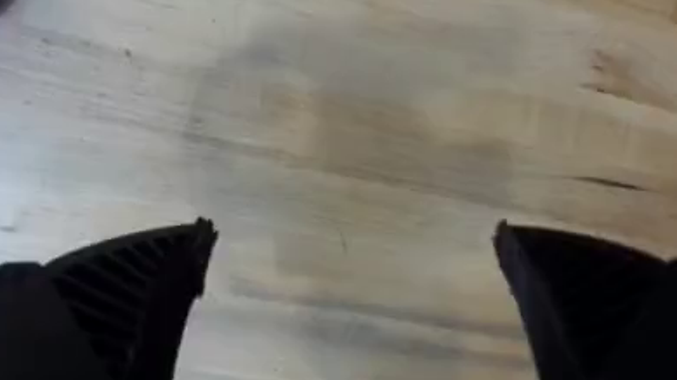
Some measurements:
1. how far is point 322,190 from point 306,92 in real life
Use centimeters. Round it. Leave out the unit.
6
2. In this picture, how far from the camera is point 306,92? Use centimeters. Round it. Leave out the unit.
40
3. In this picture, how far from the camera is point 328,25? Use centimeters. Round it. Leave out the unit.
39
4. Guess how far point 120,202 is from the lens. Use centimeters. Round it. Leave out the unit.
39
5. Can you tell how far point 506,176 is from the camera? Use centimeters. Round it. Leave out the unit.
43
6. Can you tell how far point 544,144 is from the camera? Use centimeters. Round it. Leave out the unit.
43
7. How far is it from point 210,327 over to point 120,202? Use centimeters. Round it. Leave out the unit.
10
